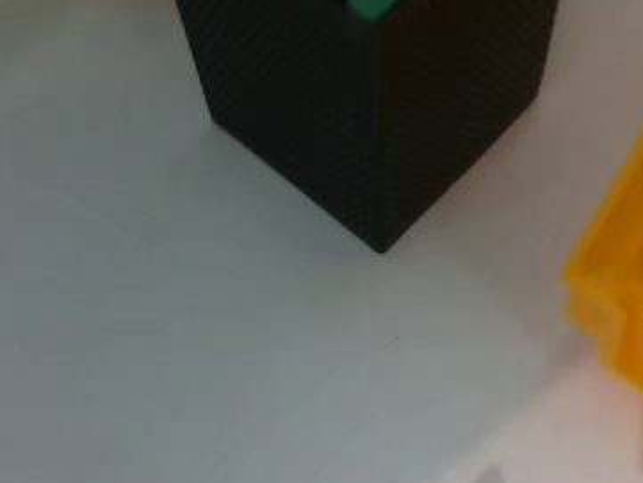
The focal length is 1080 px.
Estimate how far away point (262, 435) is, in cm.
29.4
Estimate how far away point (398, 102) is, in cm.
24.4
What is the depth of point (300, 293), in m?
0.31
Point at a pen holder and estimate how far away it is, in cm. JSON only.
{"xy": [366, 113], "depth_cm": 24.7}
